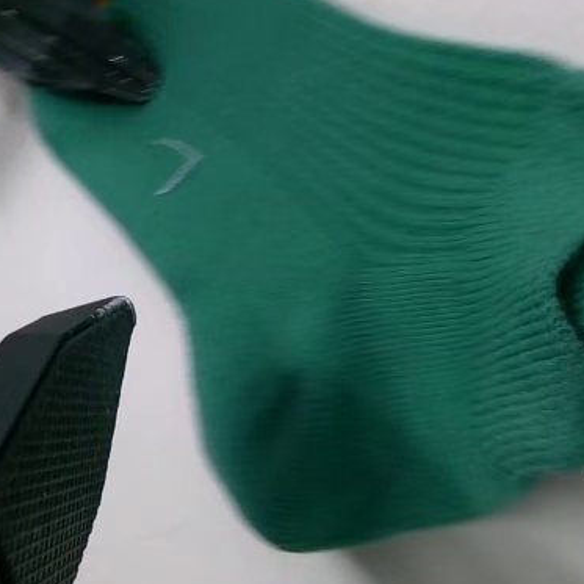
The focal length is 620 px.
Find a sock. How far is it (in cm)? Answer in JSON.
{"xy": [370, 273], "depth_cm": 11.3}
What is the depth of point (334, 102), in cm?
13.2
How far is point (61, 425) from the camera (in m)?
0.072
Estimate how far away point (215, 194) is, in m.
0.155
